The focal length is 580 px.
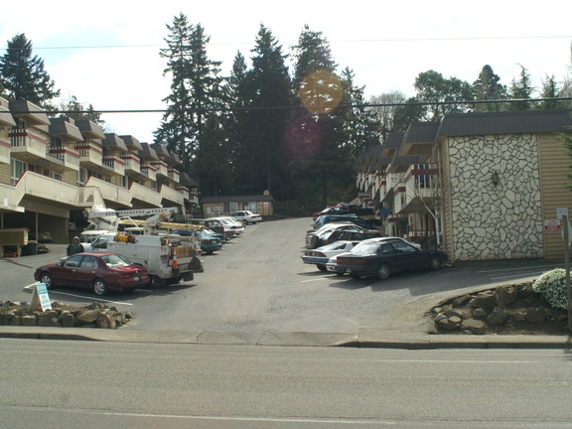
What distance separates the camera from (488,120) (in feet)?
87.0

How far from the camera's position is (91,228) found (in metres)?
36.7

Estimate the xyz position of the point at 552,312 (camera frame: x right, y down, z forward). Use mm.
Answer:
(7193, 2640, 15761)

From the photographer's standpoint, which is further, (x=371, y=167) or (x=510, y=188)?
(x=371, y=167)

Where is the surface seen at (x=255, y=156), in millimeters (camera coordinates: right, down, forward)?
(-4109, -7873, 78307)

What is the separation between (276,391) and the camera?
8452mm

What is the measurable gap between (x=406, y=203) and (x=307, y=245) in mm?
7162

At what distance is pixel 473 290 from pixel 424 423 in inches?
450

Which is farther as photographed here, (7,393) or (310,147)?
(310,147)

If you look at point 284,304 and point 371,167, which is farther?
point 371,167

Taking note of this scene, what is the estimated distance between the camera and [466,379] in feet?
30.6

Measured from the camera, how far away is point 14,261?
3027 cm

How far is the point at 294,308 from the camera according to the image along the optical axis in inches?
759

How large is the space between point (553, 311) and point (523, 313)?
2.68 ft

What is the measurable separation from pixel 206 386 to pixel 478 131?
21170 millimetres

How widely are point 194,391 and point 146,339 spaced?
6.90 m

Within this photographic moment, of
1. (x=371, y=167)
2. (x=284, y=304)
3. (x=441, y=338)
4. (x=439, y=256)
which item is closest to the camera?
(x=441, y=338)

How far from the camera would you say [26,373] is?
943 centimetres

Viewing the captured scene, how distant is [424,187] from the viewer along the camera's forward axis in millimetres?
28600

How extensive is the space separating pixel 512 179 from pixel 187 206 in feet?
186

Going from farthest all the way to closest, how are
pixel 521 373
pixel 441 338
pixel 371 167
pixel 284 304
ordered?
pixel 371 167, pixel 284 304, pixel 441 338, pixel 521 373

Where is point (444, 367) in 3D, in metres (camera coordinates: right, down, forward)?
(2.85, 2.77, 10.49)

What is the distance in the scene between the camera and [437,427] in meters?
6.75
